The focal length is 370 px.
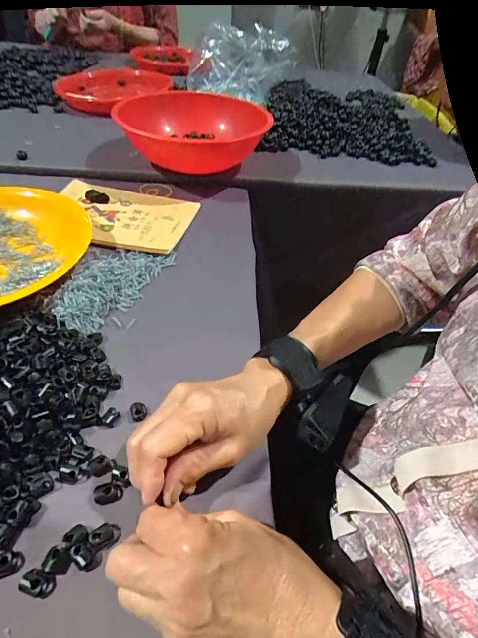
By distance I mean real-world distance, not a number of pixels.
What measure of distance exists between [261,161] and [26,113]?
519mm

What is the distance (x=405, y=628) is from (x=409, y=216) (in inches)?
27.56

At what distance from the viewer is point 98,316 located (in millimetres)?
388

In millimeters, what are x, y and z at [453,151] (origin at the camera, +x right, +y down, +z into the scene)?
(576, -448, 982)

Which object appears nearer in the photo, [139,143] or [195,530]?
[195,530]

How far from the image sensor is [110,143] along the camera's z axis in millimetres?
680

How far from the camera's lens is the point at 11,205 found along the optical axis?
49.8cm

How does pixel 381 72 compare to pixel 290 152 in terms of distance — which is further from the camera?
pixel 381 72

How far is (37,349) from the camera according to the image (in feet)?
1.10

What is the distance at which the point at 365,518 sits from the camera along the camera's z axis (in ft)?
0.94

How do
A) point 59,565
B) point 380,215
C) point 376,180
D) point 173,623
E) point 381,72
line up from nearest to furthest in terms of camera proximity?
point 173,623, point 59,565, point 376,180, point 380,215, point 381,72

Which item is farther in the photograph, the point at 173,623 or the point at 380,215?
the point at 380,215

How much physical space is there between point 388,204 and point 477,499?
63.9 cm

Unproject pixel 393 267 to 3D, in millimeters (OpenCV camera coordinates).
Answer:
(150, -50, 357)

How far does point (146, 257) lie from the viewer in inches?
18.39

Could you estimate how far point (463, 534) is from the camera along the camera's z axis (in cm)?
21.6

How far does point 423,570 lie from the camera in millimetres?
248

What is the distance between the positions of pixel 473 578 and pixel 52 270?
1.440ft

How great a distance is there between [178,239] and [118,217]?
9.6 centimetres

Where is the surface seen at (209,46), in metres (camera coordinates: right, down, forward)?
(-0.060, -0.543, 0.732)

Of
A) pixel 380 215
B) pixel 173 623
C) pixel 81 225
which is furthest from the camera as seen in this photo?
pixel 380 215

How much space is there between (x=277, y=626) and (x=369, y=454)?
166 millimetres

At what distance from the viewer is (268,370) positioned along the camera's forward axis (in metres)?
0.29
